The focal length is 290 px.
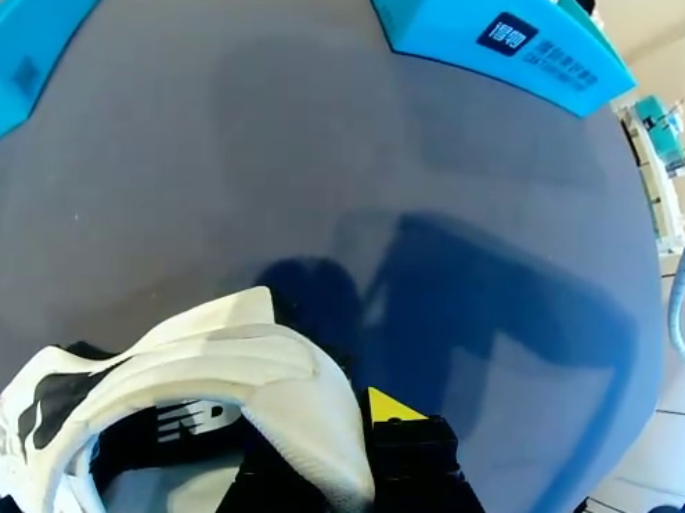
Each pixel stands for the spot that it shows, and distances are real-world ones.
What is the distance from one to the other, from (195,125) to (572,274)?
15.40 inches

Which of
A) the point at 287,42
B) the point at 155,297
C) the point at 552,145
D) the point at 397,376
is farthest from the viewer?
the point at 552,145

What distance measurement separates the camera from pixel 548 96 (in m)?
0.291

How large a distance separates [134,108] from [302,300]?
0.217 metres

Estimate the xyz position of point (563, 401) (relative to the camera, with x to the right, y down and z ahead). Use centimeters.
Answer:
(24.8, 15.6, 22.5)

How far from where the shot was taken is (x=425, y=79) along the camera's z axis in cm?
24.4

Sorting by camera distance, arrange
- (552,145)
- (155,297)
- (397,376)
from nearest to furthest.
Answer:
(155,297)
(397,376)
(552,145)

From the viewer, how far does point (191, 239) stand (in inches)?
6.82

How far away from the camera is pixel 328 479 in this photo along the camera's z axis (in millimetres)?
61

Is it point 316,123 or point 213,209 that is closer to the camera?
point 213,209

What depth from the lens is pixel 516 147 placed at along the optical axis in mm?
259

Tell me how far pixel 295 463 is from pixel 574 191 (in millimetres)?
403

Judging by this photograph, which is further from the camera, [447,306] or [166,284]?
[447,306]

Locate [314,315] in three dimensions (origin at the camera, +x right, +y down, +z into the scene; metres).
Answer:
(-0.018, 0.038, 0.184)

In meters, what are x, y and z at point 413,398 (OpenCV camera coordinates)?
(0.051, 0.103, 0.189)

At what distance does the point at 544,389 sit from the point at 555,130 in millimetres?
329

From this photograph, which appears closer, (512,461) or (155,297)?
(155,297)

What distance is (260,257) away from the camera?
182 millimetres

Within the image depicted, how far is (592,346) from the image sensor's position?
24.9cm

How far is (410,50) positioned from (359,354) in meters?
0.289

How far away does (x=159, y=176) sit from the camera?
17.4 cm

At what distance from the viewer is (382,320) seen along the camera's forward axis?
19.3 centimetres

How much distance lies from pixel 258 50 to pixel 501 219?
26.9 cm
